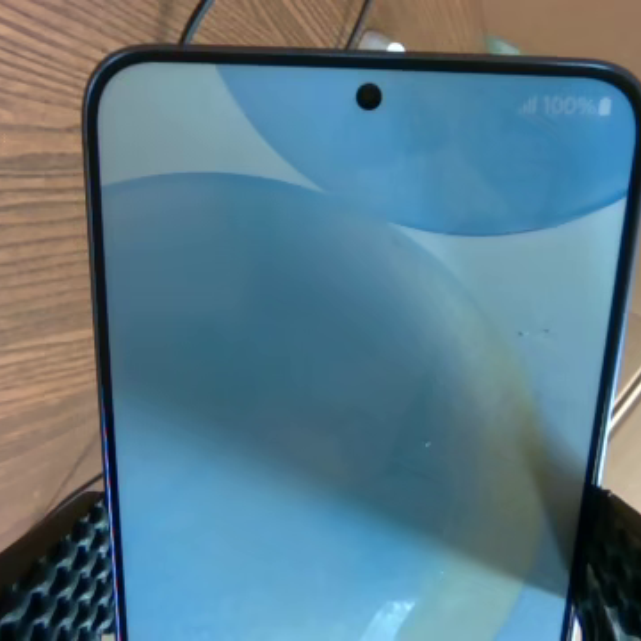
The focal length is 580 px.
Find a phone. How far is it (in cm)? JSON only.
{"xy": [362, 207], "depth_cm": 7.9}
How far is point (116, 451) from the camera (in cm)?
8.6
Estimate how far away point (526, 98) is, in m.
0.07
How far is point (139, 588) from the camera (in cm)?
9.0
